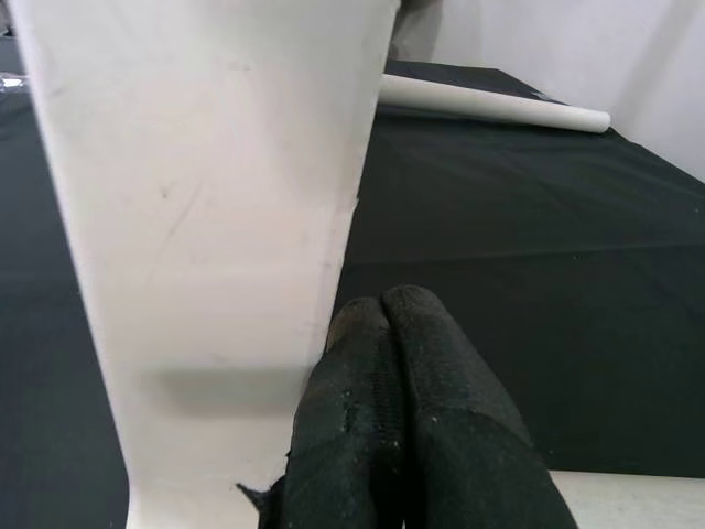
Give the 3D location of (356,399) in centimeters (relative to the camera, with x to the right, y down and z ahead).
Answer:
(-0.1, 1.9, 6.2)

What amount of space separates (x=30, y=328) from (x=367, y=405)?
0.825 feet

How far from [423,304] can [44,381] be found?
218mm

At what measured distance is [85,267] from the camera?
6.8 centimetres

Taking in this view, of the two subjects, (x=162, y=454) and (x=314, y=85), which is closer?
(x=314, y=85)

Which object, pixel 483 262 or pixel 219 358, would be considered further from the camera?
pixel 483 262

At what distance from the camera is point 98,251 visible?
0.07m

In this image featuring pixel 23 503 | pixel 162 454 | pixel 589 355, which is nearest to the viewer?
pixel 162 454

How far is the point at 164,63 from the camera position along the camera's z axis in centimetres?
5.7

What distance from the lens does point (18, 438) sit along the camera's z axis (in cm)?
19.2

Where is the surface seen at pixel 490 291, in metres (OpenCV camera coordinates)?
(0.092, 0.021, 0.315)

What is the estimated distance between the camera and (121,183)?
0.06m

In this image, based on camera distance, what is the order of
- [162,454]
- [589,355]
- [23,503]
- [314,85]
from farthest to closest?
[589,355] → [23,503] → [162,454] → [314,85]

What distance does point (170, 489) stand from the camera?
109 millimetres

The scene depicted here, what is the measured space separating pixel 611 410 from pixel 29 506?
0.28 meters

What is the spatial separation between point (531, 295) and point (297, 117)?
0.29 metres

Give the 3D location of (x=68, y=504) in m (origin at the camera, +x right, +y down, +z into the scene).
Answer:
(-0.115, 0.095, 0.173)

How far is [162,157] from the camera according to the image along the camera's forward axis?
0.06 m

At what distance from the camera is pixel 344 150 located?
0.211 ft

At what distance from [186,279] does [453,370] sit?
0.142ft

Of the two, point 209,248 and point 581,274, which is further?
point 581,274

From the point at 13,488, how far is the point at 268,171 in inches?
7.77

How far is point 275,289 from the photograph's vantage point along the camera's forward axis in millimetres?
72
